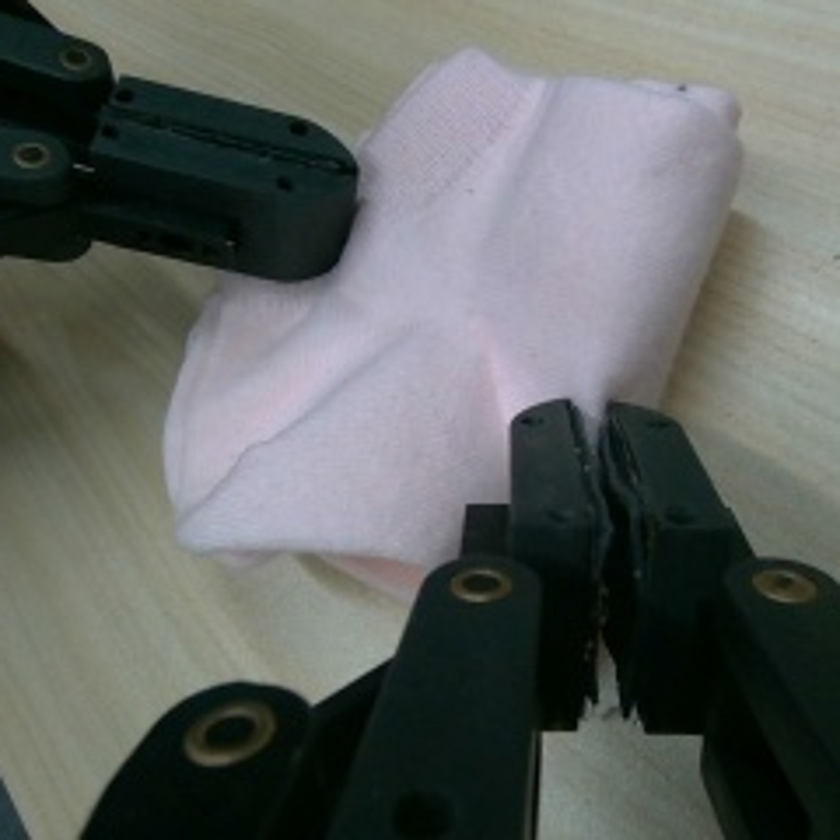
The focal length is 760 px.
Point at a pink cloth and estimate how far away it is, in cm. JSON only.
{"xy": [502, 302], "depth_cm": 10.1}
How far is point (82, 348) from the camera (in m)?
0.182
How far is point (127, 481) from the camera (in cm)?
16.0
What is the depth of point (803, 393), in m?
0.114
